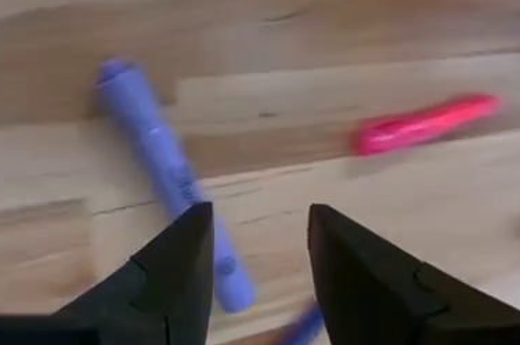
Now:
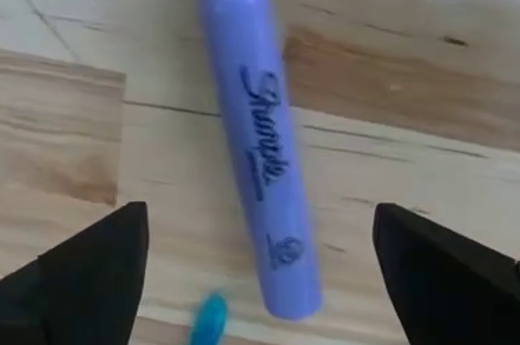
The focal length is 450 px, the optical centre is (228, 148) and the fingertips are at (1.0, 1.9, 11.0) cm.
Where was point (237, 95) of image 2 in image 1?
[170, 186]
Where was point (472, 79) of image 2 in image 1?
[282, 131]
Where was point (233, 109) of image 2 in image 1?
[168, 195]
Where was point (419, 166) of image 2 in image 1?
[280, 187]
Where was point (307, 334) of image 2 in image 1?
[251, 322]
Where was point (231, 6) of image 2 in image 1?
[154, 137]
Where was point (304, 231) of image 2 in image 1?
[232, 250]
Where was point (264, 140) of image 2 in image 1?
[193, 204]
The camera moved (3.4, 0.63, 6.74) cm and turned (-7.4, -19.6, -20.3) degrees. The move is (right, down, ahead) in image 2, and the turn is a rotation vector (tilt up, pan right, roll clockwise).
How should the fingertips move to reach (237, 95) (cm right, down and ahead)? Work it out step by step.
Same point in image 1: (170, 186)
Lens distortion: small
Corrected for the turn = (170, 186) rotated by (7.4, 19.6, 20.3) degrees = (323, 133)
Shift in x = 323 - 237 = 86 px
Pixels from centre = 323 - 228 = 95 px
Depth = (focal length * move right - pixels from centre * move ahead) / shift = (450 * 3.4 - 95 * 6.74) / 86 = (1530 - 640.3) / 86 = 889.7 / 86 = 10.3 cm
Right of the camera = (x - centre x) * depth / focal length = (237 - 228) * 10.3 / 450 = 0.2 cm
Down from the camera = (y - centre y) * depth / focal length = (95 - 148) * 10.3 / 450 = -1.2 cm
Offset = (right, down, depth) - fingertips = (0.2, -1.2, 10.3) - (1.0, 1.9, 11.0) = (-0.8, -3.1, -0.7) cm
Would closing now pinch that exact spot? no
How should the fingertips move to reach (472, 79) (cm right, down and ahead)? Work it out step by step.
Same point in image 1: (282, 131)
Lens distortion: small
Corrected for the turn = (282, 131) rotated by (7.4, 19.6, 20.3) degrees = (464, 120)
Shift in y = 120 - 79 = 41 px
Pixels from centre = 120 - 148 = -28 px
Depth = (focal length * move down - pixels from centre * move ahead) / shift = (450 * 0.63 - (-28) * 6.74) / 41 = (283.5 - (-188.72)) / 41 = 472.22 / 41 = 11.5 cm
Right of the camera = (x - centre x) * depth / focal length = (472 - 228) * 11.5 / 450 = 6.2 cm
Down from the camera = (y - centre y) * depth / focal length = (79 - 148) * 11.5 / 450 = -1.8 cm
Offset = (right, down, depth) - fingertips = (6.2, -1.8, 11.5) - (1.0, 1.9, 11.0) = (5.2, -3.7, 0.5) cm
Would closing now pinch that exact spot? no
